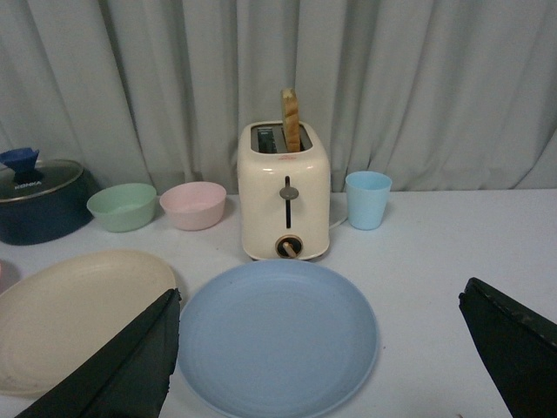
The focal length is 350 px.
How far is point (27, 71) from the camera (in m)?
0.58
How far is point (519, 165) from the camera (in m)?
0.71
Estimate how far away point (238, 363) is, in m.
0.38
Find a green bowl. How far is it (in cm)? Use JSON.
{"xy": [124, 212], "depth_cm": 59.8}
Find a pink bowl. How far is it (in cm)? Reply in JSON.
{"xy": [186, 196], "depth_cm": 68.2}
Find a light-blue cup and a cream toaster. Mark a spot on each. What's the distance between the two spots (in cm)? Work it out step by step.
Light-blue cup: pixel (368, 195), depth ≈ 57.4 cm
Cream toaster: pixel (283, 185), depth ≈ 45.7 cm
Gap in the image plane ≈ 14.3 cm
Depth gap = 57.4 − 45.7 = 11.7 cm
Total distance = √(gap in the image plane² + depth gap²) = √(14.3² + 11.7²) = 18.5 cm
